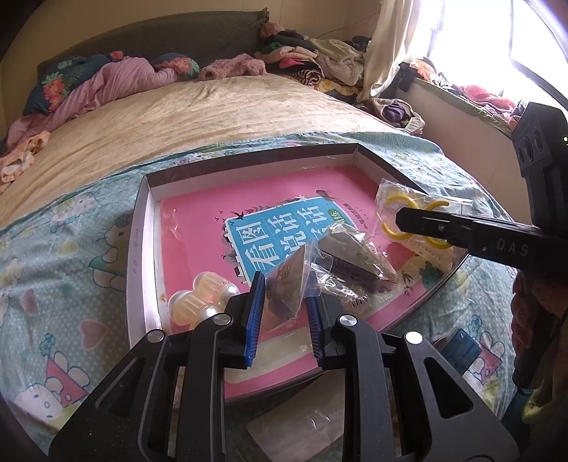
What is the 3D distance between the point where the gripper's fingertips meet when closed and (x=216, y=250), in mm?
81

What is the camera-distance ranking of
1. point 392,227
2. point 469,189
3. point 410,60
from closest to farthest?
point 392,227 → point 469,189 → point 410,60

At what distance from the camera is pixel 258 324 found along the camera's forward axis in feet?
0.282

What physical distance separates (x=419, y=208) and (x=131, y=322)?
21.4 centimetres

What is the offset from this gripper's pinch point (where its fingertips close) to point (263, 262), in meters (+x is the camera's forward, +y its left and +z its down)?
(0.048, 0.016, -0.006)

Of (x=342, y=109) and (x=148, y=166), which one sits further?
(x=342, y=109)

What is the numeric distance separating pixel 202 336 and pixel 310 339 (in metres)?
0.090

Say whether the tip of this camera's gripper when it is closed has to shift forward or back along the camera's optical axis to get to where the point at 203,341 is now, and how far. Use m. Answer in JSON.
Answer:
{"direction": "back", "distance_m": 0.065}

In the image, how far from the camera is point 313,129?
447mm

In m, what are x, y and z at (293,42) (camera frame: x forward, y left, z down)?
(1.230, -0.072, -1.408)

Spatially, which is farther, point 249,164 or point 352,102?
point 352,102

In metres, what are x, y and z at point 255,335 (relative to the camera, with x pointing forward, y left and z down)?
(0.080, 0.011, 0.044)

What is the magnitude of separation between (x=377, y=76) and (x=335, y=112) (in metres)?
1.147

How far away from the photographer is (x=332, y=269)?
15.7 cm

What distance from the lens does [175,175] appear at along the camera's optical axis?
0.731 feet

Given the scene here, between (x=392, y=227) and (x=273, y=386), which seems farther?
(x=392, y=227)

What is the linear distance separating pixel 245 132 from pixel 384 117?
1267 millimetres

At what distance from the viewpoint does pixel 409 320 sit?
15.1cm

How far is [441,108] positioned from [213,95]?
63.70 inches

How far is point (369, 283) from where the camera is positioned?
0.142m

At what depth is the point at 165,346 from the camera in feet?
0.201

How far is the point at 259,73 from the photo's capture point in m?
1.099

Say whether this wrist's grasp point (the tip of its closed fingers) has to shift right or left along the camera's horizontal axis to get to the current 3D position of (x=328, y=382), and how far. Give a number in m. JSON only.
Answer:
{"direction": "right", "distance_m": 0.028}

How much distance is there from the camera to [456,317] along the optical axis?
0.152 meters

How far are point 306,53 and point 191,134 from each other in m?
1.403

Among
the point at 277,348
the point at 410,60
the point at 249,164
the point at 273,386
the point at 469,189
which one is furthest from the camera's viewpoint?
the point at 410,60

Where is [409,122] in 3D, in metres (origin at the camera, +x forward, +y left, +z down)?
(1.193, -0.864, -0.713)
